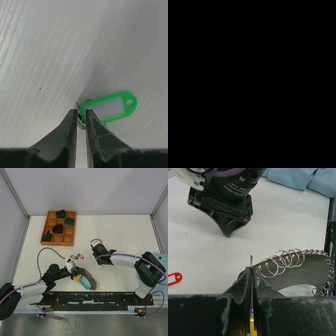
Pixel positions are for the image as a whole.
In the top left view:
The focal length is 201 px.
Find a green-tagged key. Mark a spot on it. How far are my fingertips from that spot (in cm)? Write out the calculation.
Where the fingertips would meet: pixel (81, 112), depth ~ 14.9 cm
Green-tagged key: pixel (108, 107), depth ~ 16.1 cm
Ahead = object depth - fingertip depth = 16.1 - 14.9 = 1.2 cm
Right of the fingertips ~ 2.2 cm
Down from the fingertips ~ -0.3 cm
Total distance = sqrt(ahead**2 + right**2 + down**2) = sqrt(1.2**2 + 2.2**2 + (-0.3)**2) = 2.5 cm
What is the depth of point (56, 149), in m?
0.076
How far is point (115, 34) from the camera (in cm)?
14.4
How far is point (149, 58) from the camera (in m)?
0.151
